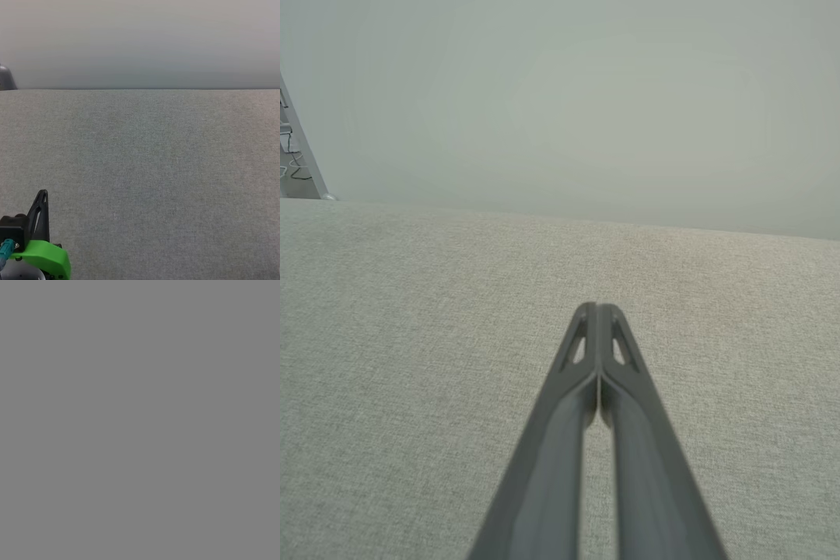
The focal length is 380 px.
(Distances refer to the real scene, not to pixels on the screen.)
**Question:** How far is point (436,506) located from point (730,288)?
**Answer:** 0.273 m

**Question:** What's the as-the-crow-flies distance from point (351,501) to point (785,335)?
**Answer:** 0.301 m

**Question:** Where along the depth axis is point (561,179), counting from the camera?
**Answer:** 0.668 m

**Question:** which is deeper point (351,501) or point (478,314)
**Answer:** point (478,314)

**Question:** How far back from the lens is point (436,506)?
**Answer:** 0.199 m

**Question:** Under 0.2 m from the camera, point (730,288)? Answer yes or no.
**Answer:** no

